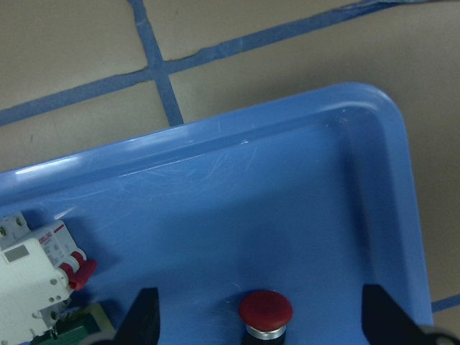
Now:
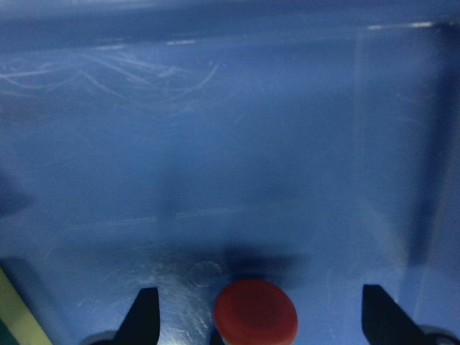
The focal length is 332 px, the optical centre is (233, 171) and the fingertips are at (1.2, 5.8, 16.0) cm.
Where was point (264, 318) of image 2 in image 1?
[267, 309]
